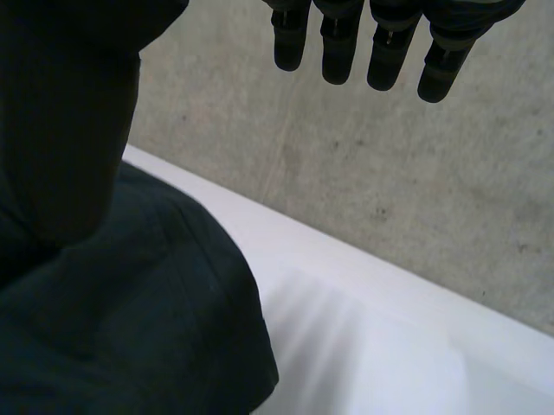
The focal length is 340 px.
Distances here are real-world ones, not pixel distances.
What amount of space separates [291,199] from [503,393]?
1.319ft

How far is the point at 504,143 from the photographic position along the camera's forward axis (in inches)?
18.88

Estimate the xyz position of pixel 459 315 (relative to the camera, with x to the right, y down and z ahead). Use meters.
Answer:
(0.257, 0.153, 0.470)

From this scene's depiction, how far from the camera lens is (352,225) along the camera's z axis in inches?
23.20

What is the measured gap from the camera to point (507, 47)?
18.03 inches

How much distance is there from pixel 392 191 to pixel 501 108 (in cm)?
18.8

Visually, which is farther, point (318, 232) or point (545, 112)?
point (318, 232)

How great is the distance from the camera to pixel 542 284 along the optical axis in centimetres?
49.3

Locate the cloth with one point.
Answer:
(129, 336)

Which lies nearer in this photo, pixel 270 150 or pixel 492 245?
pixel 492 245

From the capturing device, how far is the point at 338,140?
57.1cm

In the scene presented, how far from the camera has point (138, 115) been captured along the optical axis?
73.0 centimetres

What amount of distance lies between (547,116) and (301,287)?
0.403m

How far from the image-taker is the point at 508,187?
0.487m

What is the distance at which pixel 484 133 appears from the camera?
0.487 meters

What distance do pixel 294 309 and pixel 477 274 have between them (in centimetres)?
33.9

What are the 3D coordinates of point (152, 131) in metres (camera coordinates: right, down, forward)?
(-0.257, -0.155, 0.721)

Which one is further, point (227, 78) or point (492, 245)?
point (227, 78)
